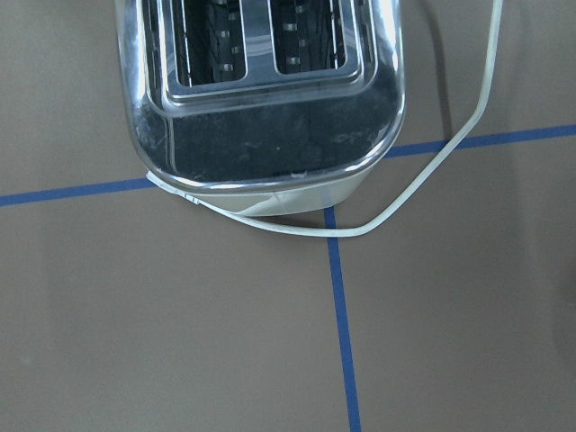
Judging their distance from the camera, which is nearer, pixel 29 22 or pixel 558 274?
pixel 558 274

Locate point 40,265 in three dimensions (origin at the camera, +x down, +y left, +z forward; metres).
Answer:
(0.044, 0.230, 0.388)

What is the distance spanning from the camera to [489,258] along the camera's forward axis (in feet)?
1.23

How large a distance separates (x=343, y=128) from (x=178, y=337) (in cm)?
26.0

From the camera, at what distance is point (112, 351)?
0.38 m

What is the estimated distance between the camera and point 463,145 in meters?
0.38

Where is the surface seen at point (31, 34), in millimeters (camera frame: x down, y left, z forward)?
(-177, 247, 401)

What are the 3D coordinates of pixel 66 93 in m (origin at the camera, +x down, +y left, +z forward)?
(-0.118, 0.211, 0.396)

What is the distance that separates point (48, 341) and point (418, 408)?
1.119ft

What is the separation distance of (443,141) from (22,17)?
419mm

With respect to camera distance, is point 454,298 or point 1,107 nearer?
point 454,298

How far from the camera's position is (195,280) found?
1.252 feet

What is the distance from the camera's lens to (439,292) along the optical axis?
14.71 inches

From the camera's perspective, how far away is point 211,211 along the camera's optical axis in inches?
15.14

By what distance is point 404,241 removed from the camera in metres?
0.38

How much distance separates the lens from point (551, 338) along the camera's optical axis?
368 mm

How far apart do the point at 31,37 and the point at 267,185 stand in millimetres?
338

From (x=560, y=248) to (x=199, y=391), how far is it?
1.141ft

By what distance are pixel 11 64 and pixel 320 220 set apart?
0.33m

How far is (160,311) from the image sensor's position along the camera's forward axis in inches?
15.00

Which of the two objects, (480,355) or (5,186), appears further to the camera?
(5,186)
